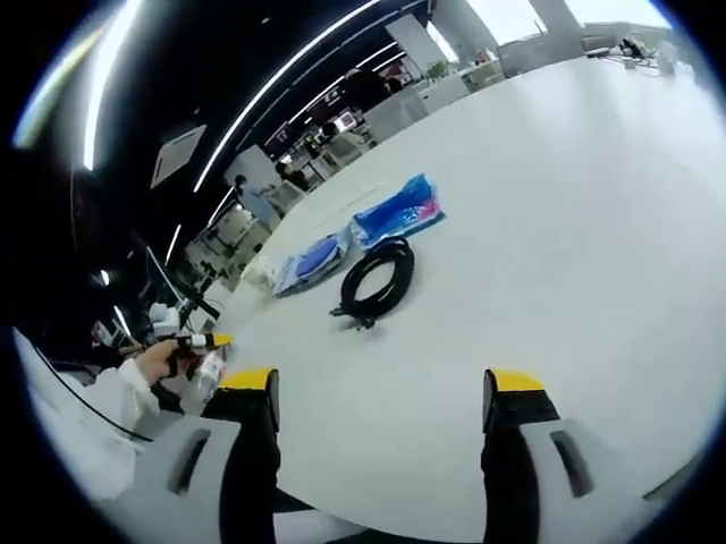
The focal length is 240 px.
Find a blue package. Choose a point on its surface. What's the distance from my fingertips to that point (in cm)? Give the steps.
Where the fingertips would meet: at (396, 360), depth ≈ 12.8 cm
Blue package: at (412, 210), depth ≈ 32.2 cm
Forward = object depth − fingertip depth = 32.2 − 12.8 = 19.4 cm
Right of the fingertips ≈ 3.8 cm
Down from the fingertips ≈ -12.8 cm
Straight-line distance = √(forward² + right² + down²) = √(19.4² + 3.8² + (-12.8)²) = 23.6 cm
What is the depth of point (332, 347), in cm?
24.8
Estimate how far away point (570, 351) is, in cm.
10.1
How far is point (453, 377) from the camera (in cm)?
14.5
